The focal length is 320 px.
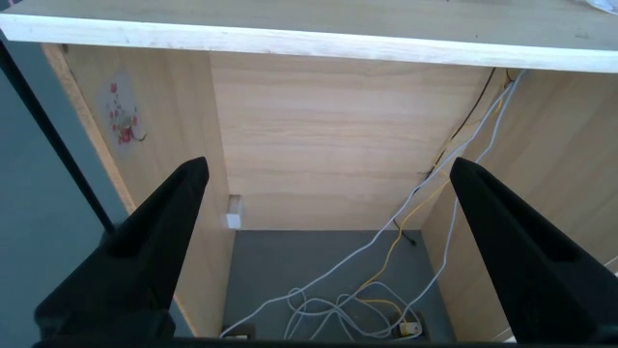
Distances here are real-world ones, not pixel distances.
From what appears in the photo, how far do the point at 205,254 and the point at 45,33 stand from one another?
635 millimetres

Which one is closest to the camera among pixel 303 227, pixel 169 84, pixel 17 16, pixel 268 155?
pixel 17 16

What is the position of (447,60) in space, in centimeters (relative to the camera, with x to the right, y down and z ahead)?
(12.8, -11.5, 29.0)

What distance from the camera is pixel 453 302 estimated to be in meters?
1.106

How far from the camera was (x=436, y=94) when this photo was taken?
85.3cm

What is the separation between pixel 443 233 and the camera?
1.149 m

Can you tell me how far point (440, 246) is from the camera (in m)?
1.173

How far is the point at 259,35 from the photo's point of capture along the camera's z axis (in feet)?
0.876

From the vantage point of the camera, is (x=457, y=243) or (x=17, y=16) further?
(x=457, y=243)

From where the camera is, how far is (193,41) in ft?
0.887

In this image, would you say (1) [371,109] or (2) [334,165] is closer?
(1) [371,109]

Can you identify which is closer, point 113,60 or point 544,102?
point 113,60

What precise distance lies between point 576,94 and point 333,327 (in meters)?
0.915

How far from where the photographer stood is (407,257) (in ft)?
4.058

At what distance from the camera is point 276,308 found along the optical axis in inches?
43.24

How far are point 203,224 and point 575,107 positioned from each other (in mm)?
860

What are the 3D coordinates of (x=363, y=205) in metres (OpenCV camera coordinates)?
(0.209, 0.073, 1.188)

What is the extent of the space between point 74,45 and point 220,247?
0.772 m

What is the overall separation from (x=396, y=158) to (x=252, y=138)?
45.3 cm

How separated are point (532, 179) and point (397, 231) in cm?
60.2

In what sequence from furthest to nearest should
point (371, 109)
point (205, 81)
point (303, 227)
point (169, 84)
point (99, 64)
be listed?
1. point (303, 227)
2. point (371, 109)
3. point (205, 81)
4. point (169, 84)
5. point (99, 64)

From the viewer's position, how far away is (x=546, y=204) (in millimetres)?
731

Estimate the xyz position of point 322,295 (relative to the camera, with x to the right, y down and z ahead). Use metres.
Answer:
(0.053, 0.384, 1.133)
